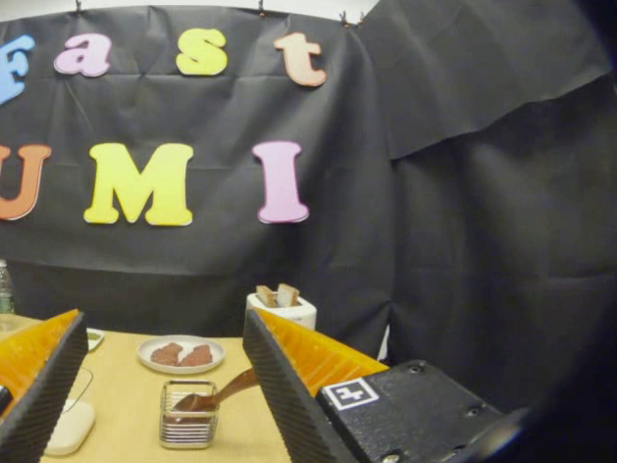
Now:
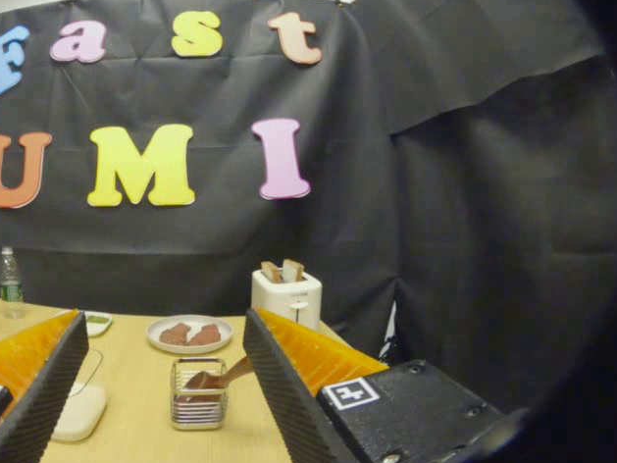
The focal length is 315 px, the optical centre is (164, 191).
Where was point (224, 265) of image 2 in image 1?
[218, 287]
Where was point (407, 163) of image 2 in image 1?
[407, 189]
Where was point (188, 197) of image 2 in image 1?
[185, 218]
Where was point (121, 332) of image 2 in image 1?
[112, 349]
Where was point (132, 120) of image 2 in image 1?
[133, 137]
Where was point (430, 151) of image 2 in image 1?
[430, 177]
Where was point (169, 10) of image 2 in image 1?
[175, 26]
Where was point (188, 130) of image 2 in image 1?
[189, 150]
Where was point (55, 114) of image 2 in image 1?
[55, 127]
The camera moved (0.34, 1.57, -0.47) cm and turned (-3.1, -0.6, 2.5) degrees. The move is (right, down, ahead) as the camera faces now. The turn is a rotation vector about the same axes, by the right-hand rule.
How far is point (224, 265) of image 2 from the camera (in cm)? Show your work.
Same point in image 1: (218, 287)
Lens distortion: too large to triangulate
Estimated depth ≈ 95.9 cm
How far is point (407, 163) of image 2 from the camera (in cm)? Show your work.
Same point in image 1: (407, 189)
Lens distortion: too large to triangulate
Estimated depth ≈ 82.9 cm
